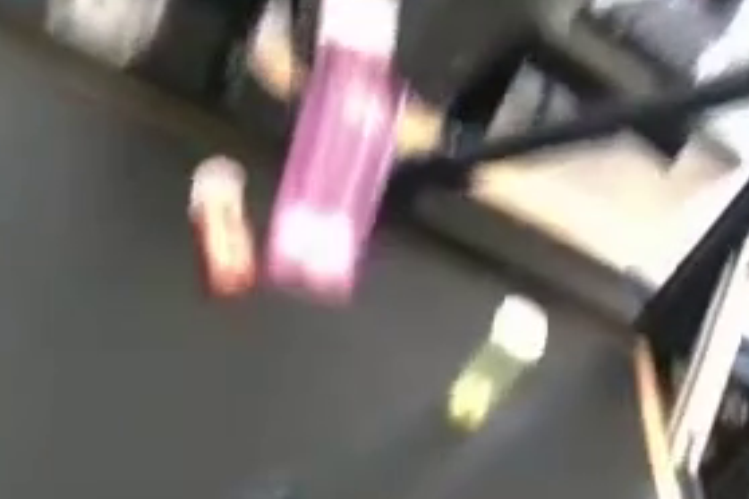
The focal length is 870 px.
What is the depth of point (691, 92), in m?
0.517
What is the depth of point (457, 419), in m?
0.451
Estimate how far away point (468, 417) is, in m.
0.452
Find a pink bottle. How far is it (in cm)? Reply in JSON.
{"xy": [353, 92], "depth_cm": 20.1}
